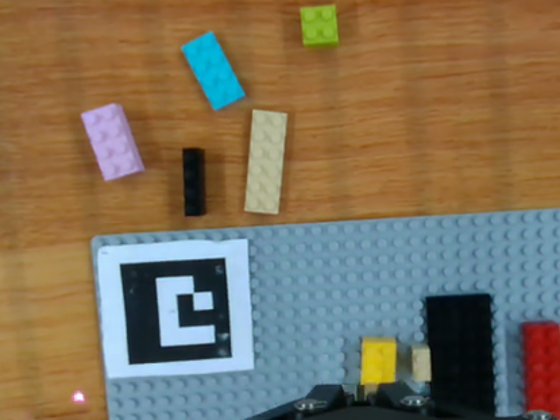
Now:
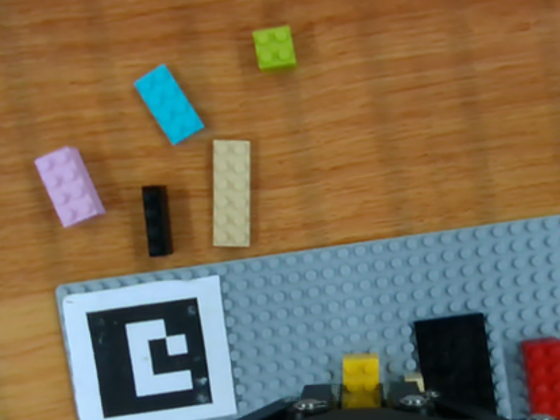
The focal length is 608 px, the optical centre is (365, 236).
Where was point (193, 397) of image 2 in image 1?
[214, 351]
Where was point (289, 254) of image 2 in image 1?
[314, 224]
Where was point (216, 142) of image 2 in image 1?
[255, 111]
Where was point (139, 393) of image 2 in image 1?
[164, 343]
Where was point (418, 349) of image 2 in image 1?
[428, 322]
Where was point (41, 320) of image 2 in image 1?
[74, 267]
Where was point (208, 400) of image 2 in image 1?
[228, 354]
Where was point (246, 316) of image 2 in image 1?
[270, 279]
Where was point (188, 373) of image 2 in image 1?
[211, 328]
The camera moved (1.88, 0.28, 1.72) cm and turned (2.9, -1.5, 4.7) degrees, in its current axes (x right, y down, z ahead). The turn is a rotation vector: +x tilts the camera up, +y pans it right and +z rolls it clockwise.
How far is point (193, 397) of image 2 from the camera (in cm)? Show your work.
Same point in image 1: (214, 351)
Lens distortion: small
With the camera's turn undone = (214, 351) rotated by (-2.9, 1.5, -4.7) degrees = (240, 394)
Shift in x = 240 − 193 = 47 px
Pixels from centre = 240 − 365 = -125 px
Depth = (focal length × move right − pixels from centre × move ahead) ÷ shift = (608 × 1.88 − (-125) × 1.72) ÷ 47 = (1143.04 − (-215)) ÷ 47 = 1358.04 ÷ 47 = 28.9 cm
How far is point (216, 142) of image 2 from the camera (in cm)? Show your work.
Same point in image 1: (255, 111)
Lens distortion: small
With the camera's turn undone = (255, 111) rotated by (-2.9, 1.5, -4.7) degrees = (264, 152)
Shift in x = 264 − 216 = 48 px
Pixels from centre = 264 − 365 = -101 px
Depth = (focal length × move right − pixels from centre × move ahead) ÷ shift = (608 × 1.88 − (-101) × 1.72) ÷ 48 = (1143.04 − (-173.72)) ÷ 48 = 1316.76 ÷ 48 = 27.4 cm
